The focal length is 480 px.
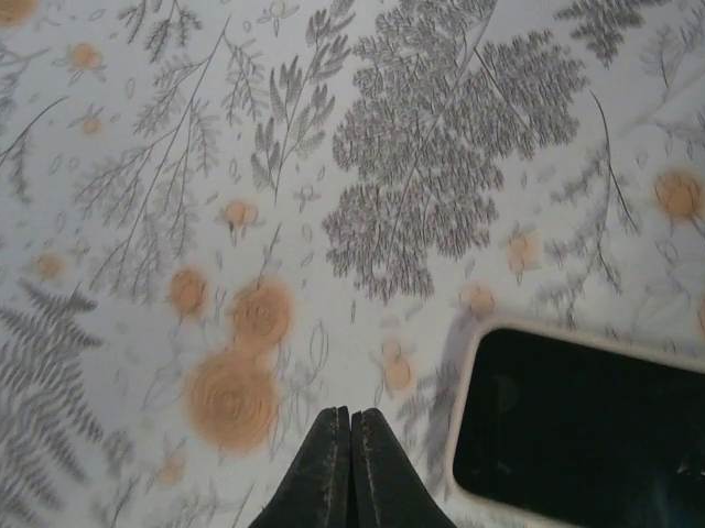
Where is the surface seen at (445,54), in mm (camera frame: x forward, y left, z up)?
(222, -43, 98)

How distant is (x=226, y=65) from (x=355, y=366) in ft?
0.535

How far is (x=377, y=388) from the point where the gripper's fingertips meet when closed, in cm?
11.6

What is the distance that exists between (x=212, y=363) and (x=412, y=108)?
152 millimetres

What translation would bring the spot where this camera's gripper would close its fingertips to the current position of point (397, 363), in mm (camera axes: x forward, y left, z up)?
(114, -20, -9)

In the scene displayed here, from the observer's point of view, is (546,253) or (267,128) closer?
(546,253)

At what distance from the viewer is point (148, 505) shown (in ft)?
0.719

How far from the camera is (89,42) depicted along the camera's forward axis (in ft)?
0.837

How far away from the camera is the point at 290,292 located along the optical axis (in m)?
0.221

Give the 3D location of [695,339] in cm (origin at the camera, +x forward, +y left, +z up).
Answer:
(19.2, -13.7, -3.0)

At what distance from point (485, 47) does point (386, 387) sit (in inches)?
6.33

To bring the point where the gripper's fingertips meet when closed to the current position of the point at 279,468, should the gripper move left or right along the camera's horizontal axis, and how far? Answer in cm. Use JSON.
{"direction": "left", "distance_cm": 3.2}

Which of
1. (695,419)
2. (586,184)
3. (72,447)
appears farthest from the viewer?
(72,447)

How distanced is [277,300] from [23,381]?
0.461ft

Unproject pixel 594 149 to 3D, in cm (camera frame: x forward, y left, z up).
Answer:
(20.7, -10.4, 5.0)

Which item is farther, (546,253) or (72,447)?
(72,447)

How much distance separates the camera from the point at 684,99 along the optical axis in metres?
0.203

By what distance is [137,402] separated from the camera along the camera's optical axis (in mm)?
226

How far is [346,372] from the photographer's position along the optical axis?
212 millimetres

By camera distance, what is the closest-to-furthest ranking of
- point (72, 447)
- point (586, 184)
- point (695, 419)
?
point (695, 419) → point (586, 184) → point (72, 447)

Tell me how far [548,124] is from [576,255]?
0.059 metres

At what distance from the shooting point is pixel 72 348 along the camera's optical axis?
0.235m

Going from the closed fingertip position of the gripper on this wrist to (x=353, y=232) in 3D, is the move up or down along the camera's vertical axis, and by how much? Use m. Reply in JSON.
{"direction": "up", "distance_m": 0.049}

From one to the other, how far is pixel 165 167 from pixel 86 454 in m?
0.146

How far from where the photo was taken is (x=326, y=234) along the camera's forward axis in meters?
0.221

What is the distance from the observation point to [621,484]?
0.180m
